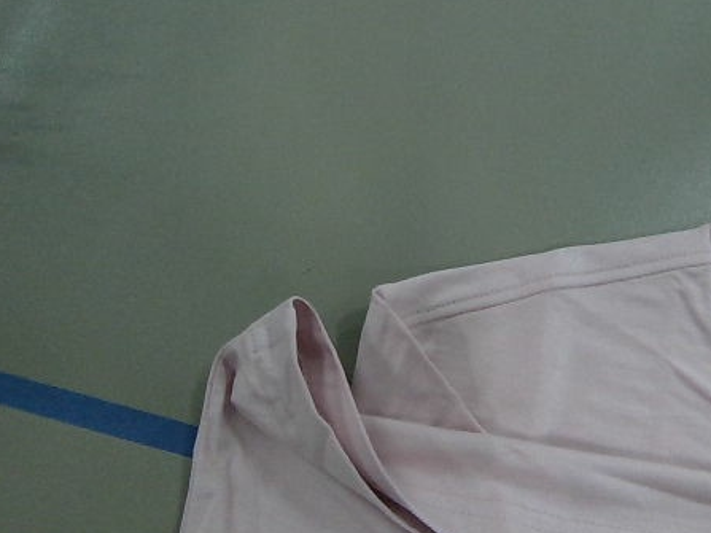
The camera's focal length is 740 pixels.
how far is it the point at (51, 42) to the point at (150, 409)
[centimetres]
14.7 cm
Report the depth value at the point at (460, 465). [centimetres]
24.1 cm
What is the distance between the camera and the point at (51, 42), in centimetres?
29.1 cm
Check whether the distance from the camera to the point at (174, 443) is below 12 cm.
Nope
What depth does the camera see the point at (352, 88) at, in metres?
0.286 m
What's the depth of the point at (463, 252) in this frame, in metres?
0.267 m
